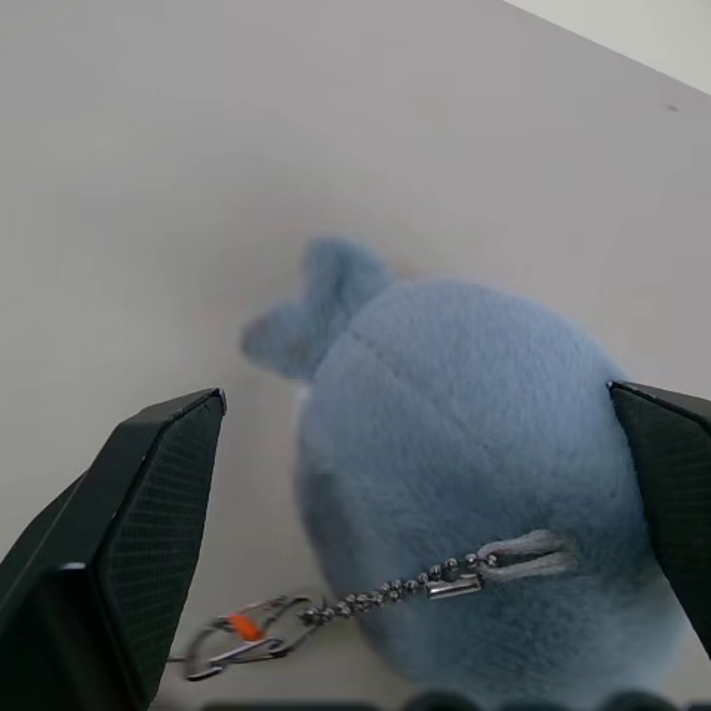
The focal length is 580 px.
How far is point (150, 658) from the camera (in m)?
0.070
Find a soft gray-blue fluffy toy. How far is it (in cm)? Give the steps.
Pixel: (459, 430)
Edge pixels: (307, 526), (614, 417)
Size in the image = √((614 - 307)² + (526 - 417)²) = 326 px
True size ≈ 5.5 cm
Depth = focal length × true size / size in the image = 580 × 5.5 / 326 = 9.8 cm
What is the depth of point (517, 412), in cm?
9.1
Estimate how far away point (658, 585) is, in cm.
8.5
